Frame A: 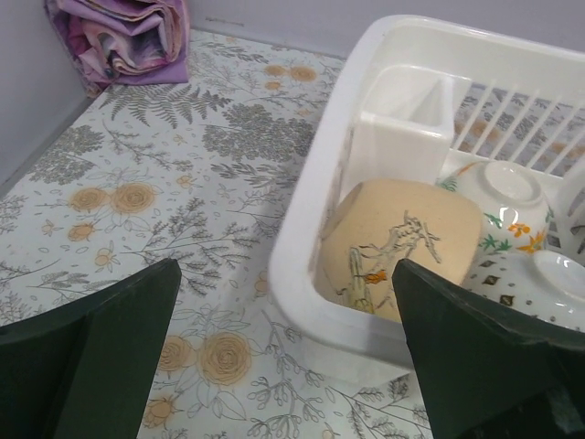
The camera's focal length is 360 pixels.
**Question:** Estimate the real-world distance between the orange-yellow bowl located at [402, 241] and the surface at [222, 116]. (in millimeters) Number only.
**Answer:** 322

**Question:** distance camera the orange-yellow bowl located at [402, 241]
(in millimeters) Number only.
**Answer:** 192

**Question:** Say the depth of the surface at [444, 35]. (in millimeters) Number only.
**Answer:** 317

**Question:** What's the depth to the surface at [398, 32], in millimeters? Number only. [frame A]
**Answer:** 314

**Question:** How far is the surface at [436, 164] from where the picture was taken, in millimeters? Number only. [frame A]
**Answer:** 302

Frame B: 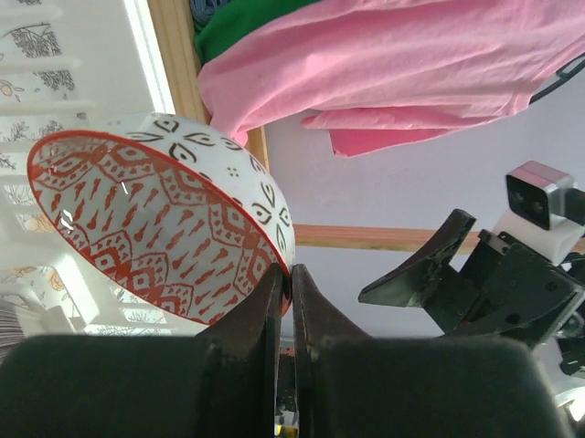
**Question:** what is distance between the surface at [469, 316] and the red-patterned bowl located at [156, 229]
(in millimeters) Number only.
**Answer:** 259

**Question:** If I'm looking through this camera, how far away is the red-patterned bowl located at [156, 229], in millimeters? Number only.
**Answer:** 187

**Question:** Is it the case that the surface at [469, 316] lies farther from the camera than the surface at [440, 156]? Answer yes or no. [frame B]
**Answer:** No.

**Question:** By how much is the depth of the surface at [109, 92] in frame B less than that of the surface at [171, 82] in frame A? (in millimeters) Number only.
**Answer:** 297

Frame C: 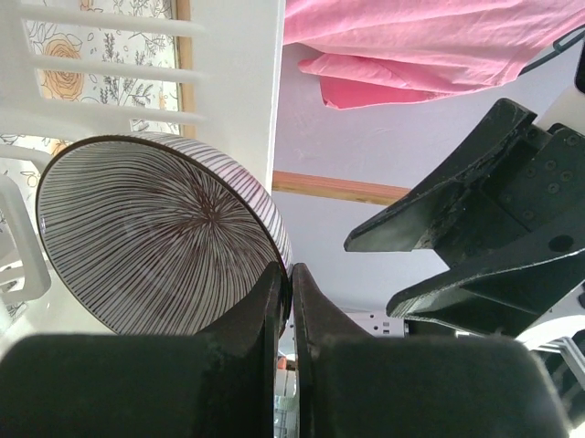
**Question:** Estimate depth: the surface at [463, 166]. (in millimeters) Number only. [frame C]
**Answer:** 195

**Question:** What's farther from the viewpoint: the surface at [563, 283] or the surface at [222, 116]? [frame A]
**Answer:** surface at [222, 116]

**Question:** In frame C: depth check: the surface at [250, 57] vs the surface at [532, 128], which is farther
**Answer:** surface at [532, 128]

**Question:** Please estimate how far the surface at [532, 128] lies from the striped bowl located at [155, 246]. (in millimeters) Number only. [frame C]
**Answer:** 215

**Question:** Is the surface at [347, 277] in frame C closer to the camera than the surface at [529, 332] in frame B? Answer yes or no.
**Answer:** No.

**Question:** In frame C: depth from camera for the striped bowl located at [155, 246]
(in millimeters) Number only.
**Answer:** 189

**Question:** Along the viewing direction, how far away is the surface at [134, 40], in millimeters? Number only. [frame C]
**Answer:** 316

